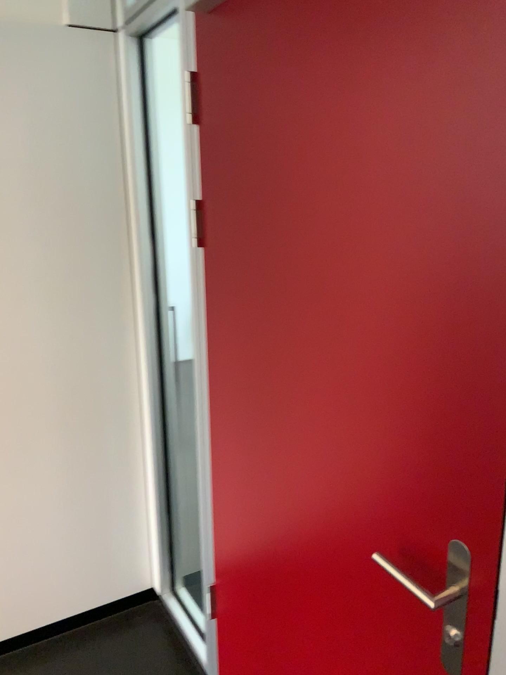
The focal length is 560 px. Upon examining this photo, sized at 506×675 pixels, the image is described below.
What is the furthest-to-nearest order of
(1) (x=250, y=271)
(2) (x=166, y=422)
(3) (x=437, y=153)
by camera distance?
(2) (x=166, y=422), (1) (x=250, y=271), (3) (x=437, y=153)

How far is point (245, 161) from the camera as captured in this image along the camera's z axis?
124 centimetres

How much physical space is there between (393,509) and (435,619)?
0.60ft

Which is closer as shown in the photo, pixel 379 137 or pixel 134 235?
pixel 379 137

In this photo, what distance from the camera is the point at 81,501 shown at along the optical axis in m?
2.09

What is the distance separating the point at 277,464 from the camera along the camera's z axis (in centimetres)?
129

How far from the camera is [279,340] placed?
3.89 feet

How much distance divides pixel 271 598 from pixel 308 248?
2.99 ft

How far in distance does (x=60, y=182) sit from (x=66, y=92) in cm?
28

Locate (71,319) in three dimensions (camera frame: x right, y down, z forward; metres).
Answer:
(-0.62, -0.04, 1.93)

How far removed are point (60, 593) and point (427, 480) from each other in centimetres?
176

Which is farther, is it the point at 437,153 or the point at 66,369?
the point at 66,369

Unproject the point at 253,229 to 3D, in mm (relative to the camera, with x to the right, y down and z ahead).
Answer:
(2, -220, 1229)

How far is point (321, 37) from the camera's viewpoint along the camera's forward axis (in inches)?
38.3

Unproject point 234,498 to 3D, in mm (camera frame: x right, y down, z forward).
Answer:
(-48, 462, 1544)

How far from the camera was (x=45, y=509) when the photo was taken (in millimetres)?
2023

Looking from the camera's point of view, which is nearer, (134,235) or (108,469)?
(134,235)

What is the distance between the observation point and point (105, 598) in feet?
7.27

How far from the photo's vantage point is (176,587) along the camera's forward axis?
224 centimetres

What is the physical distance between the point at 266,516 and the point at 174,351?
0.82m

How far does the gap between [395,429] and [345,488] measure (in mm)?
199

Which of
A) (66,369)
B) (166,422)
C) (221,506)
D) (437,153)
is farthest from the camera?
(166,422)

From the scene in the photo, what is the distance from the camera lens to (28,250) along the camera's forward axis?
182 cm
